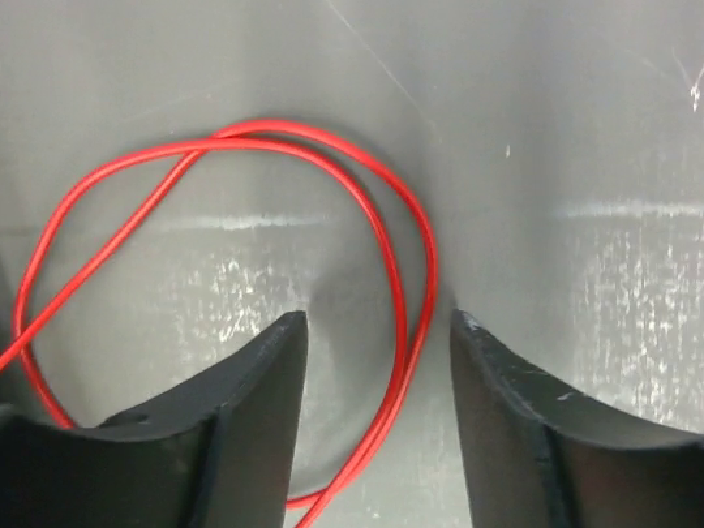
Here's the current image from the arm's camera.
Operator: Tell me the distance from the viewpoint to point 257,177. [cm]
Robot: 15.3cm.
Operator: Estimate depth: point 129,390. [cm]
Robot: 17.8cm.
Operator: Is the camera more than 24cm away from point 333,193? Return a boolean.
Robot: False
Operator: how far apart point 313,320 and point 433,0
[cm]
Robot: 9.8cm.
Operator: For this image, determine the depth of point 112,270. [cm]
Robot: 16.8cm.
